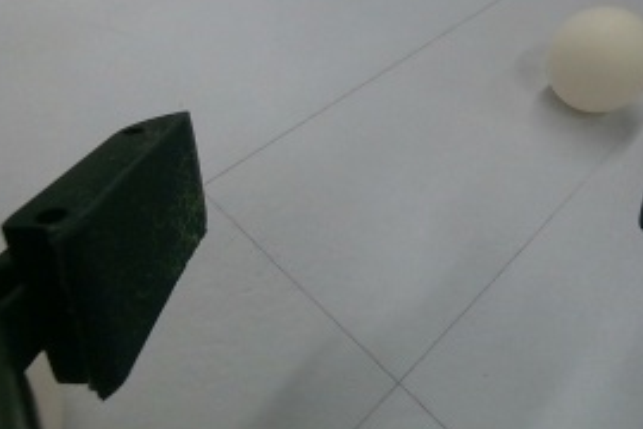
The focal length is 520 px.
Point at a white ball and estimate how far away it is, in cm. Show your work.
Position in the image: (603, 56)
Edge pixels: (602, 8), (602, 110)
Size in the image = 110 - 8 = 102 px
Actual size ≈ 3.8 cm
Distance from the camera = focal length * actual size / size in the image = 520 * 3.8 / 102 = 19.4 cm
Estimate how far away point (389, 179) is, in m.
0.18
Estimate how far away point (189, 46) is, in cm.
22.1
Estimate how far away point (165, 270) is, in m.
0.08
